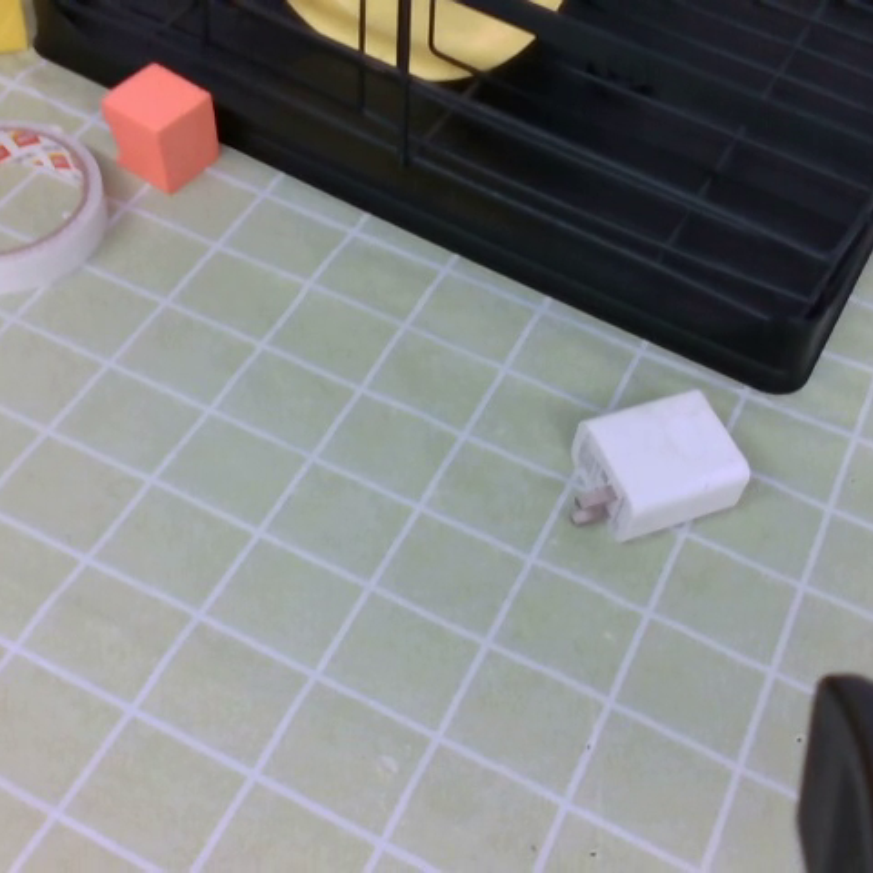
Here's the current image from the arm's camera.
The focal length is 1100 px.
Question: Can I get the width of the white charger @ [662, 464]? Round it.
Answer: 6cm

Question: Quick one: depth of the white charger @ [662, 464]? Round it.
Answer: 44cm

